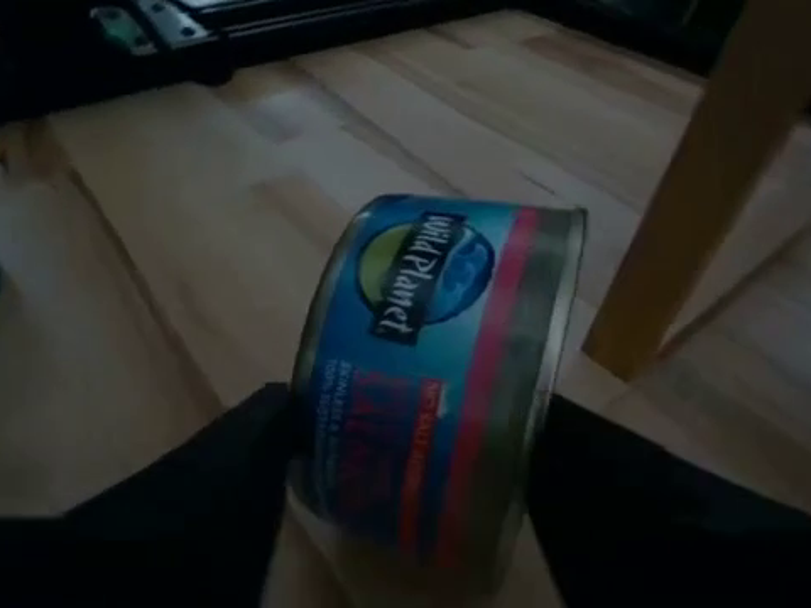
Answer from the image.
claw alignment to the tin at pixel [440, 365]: 0.4 centimeters to the right, 1.5 centimeters up
